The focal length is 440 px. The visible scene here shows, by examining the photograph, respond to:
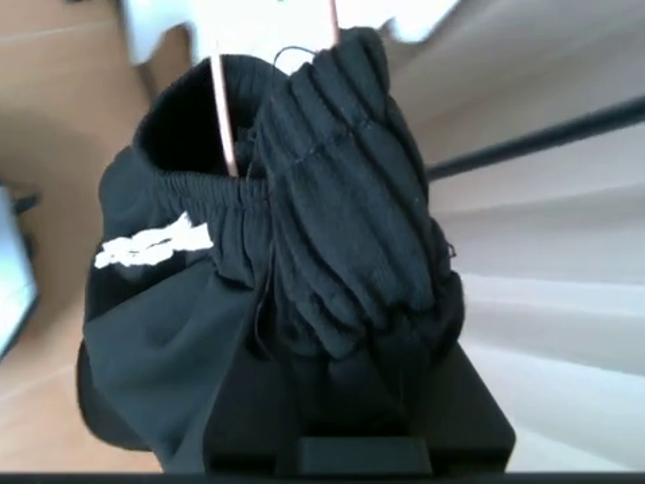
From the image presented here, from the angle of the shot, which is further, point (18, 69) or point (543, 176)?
point (18, 69)

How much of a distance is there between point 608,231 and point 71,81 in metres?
1.251

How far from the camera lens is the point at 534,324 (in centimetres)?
83.1

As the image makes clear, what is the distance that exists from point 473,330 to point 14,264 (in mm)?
958

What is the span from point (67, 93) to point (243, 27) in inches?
24.85

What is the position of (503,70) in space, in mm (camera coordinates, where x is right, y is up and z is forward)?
(293, 279, 721)

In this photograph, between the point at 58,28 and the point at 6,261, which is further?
the point at 58,28

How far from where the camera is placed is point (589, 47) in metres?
0.590

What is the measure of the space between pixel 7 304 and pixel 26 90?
0.594 m

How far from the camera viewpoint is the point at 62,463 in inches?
40.85

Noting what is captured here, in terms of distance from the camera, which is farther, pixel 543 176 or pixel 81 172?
pixel 81 172

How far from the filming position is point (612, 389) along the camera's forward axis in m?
0.719

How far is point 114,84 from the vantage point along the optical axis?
116.5 centimetres

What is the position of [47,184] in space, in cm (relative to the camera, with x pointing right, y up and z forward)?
(-70.7, 14.6, 106.5)

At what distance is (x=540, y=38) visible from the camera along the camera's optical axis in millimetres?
634

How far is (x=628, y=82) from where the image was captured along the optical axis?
53.7cm

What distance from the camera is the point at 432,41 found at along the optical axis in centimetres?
71.7

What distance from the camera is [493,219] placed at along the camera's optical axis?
872mm

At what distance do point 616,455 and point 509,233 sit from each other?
41.3 centimetres

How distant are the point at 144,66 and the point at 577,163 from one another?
1.110m

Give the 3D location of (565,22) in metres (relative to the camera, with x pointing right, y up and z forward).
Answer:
(0.324, 0.294, 0.593)
